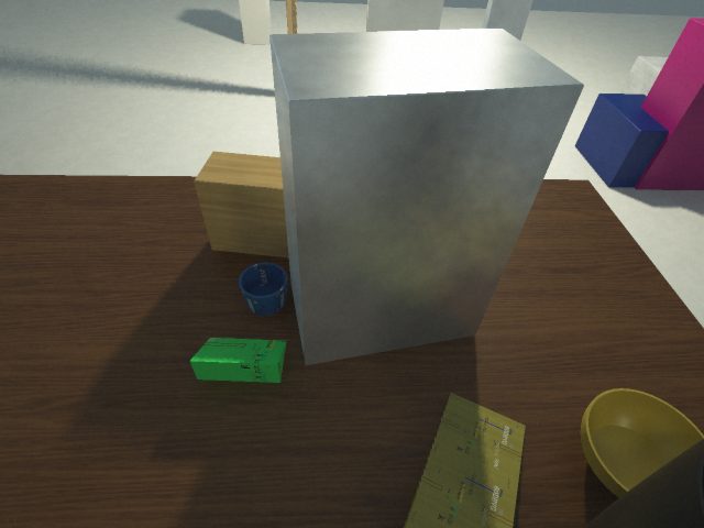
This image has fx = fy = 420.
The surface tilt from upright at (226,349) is 56 deg.
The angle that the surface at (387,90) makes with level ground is 2 deg.
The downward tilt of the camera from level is 45 deg.
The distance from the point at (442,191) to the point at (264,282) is 24.4 centimeters.
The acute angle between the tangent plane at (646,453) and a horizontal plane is 0 deg.
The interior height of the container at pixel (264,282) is 2.7 centimeters.
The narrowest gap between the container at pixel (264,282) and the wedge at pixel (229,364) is 2.9 centimeters.
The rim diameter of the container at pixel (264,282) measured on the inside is 4.4 centimeters.
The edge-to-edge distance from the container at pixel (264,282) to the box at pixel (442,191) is 0.4 centimeters.
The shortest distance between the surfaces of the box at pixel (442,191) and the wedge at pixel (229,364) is 1.4 centimeters.
